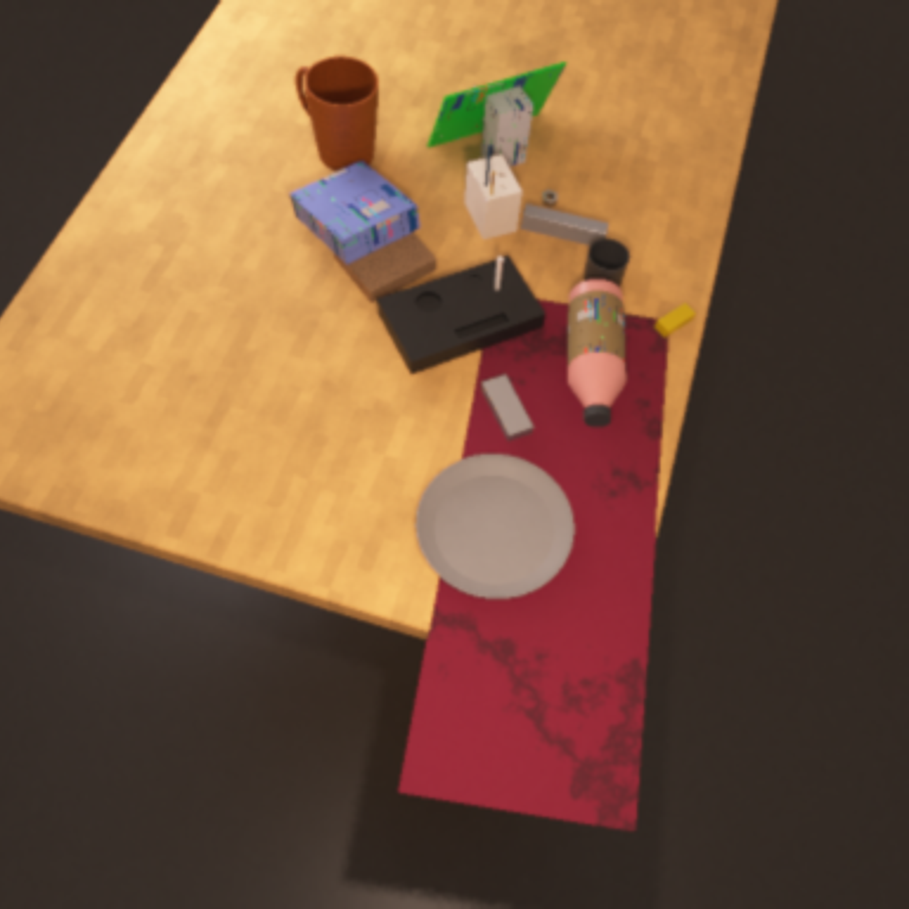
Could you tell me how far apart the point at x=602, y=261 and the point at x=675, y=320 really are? Roughly 0.127 m
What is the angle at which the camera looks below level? Roughly 61 degrees
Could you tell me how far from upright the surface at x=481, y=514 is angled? Roughly 90 degrees
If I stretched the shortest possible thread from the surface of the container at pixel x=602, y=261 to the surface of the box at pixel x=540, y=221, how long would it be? Roughly 0.019 m
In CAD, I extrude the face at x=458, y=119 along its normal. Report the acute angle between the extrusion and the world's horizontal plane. Roughly 21 degrees
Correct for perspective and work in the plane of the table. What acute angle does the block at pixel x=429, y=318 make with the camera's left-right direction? Roughly 25 degrees
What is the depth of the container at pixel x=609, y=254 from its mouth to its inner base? Roughly 0.039 m
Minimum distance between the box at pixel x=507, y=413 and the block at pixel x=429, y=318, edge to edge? Roughly 0.050 m
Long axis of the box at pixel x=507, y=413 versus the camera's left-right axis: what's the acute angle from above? Roughly 67 degrees
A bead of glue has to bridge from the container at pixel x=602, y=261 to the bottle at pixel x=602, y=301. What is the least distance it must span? Roughly 0.035 m
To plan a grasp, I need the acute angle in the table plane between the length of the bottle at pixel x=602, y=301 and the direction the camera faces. Roughly 1 degree
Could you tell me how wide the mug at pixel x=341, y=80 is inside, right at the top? Roughly 0.085 m
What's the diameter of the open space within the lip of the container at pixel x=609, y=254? Roughly 0.048 m
